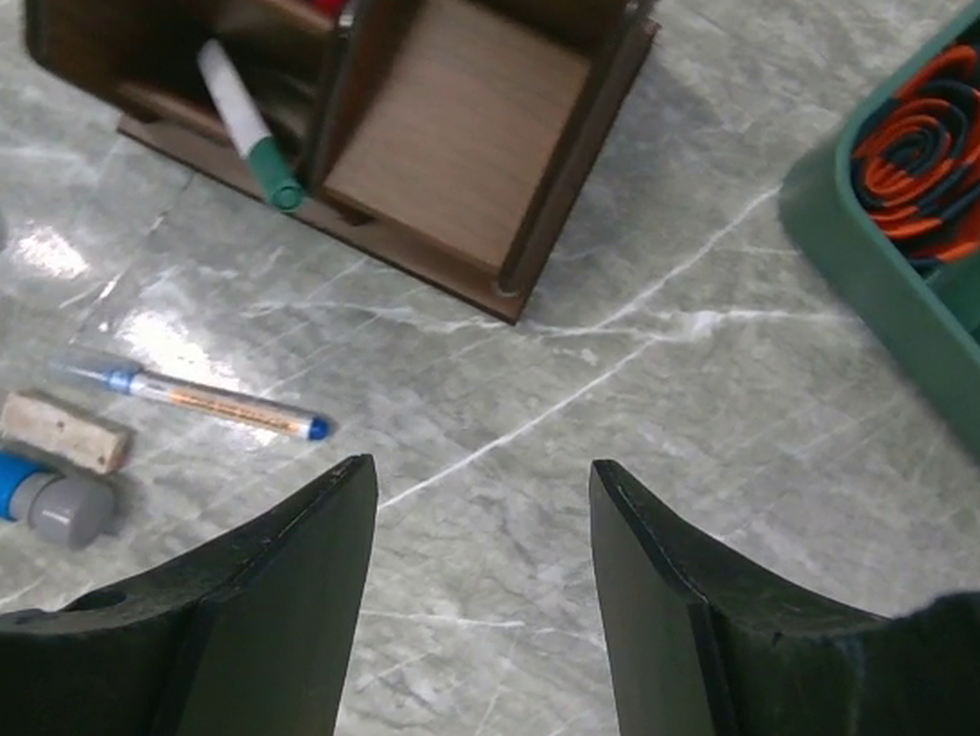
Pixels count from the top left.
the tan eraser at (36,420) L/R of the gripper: left
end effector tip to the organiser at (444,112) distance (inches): 5.7
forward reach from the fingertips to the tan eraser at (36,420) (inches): 4.5
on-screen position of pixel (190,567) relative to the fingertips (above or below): below
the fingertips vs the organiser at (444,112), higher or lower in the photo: lower
